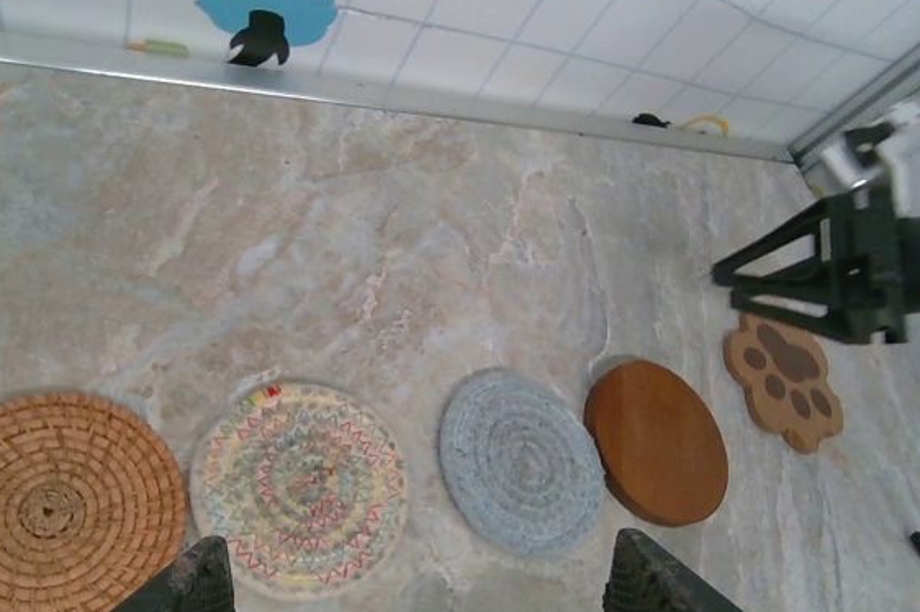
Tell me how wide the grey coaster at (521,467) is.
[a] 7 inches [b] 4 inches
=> [b] 4 inches
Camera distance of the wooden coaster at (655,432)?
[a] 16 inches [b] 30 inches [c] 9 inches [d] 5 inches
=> [a] 16 inches
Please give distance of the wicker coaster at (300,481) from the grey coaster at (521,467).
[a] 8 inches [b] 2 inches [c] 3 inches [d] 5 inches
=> [d] 5 inches
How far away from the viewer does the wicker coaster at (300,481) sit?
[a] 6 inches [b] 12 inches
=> [b] 12 inches
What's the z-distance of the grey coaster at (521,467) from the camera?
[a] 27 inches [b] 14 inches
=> [b] 14 inches
